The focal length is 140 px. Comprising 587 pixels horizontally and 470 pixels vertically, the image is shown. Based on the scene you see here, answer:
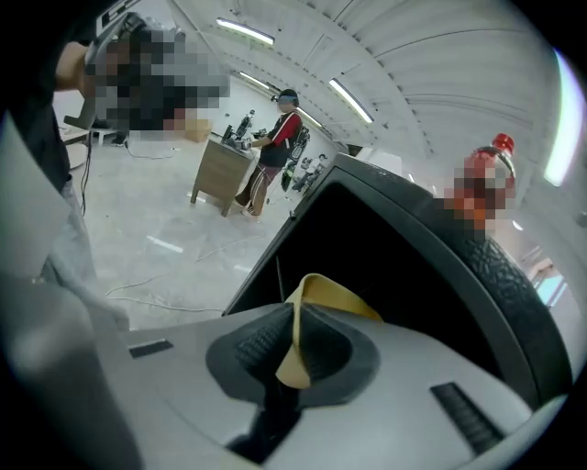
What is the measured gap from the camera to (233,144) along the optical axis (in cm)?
133.7

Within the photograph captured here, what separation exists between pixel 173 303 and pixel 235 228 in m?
1.049

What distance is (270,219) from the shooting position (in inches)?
87.73

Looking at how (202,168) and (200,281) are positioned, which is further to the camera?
(202,168)

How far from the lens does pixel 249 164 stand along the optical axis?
132.2cm

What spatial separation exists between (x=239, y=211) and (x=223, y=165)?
0.742 m

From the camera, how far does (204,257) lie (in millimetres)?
1065

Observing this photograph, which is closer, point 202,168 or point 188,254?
point 188,254

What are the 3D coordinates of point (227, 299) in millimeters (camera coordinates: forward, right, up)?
(935, -514, -498)

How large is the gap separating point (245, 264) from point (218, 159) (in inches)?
44.16

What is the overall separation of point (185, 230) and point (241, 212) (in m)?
0.877

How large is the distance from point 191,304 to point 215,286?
0.232 meters

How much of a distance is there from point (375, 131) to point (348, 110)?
89.2cm

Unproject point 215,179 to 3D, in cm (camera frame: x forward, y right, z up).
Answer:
(133.9, -87.2, 60.0)

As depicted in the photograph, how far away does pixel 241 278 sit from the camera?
1146 mm

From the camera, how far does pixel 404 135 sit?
6.888ft

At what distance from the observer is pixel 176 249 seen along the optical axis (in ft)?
3.087

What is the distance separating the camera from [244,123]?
4235 millimetres

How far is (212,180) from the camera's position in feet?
4.382

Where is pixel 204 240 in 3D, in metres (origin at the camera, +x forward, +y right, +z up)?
(1.192, -0.870, -0.056)
